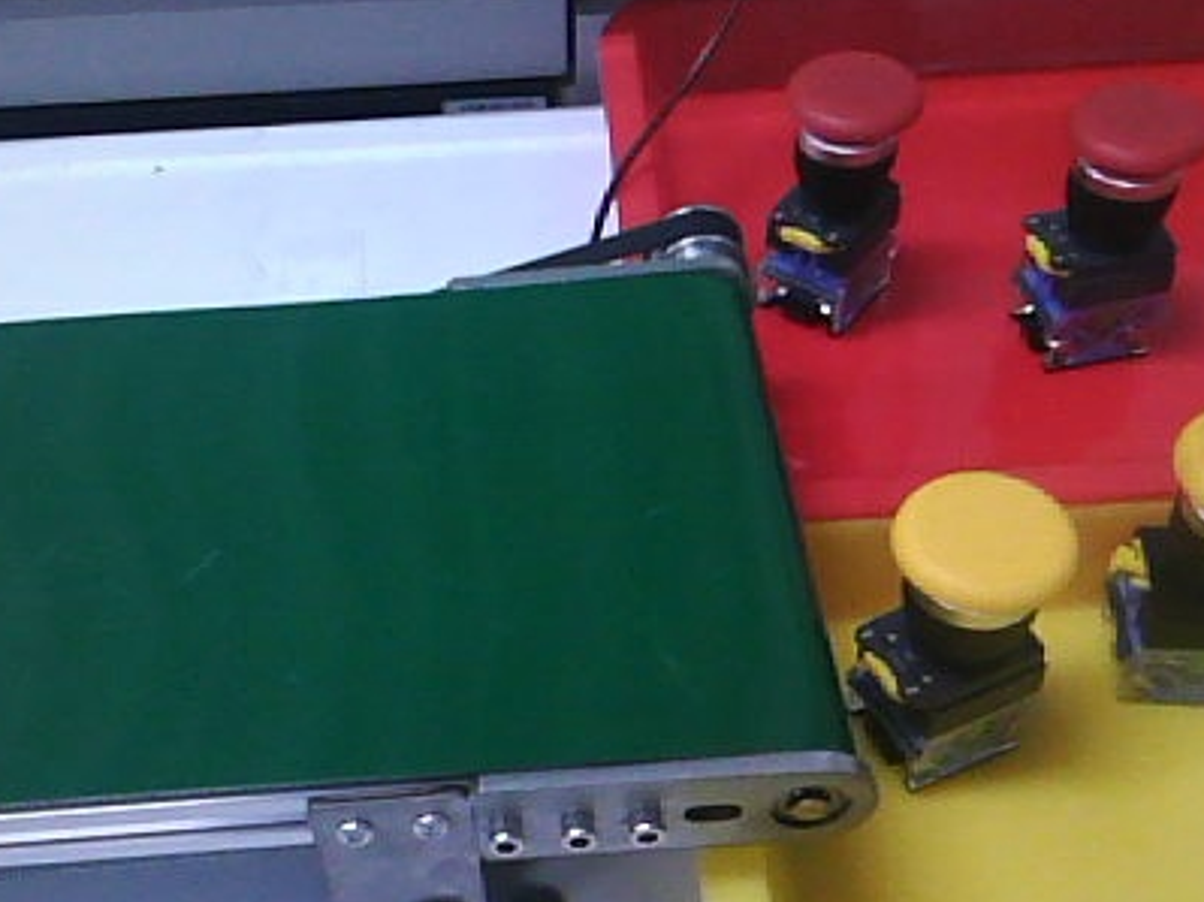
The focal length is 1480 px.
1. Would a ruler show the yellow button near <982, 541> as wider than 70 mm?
No
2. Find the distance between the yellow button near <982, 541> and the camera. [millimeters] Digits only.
314
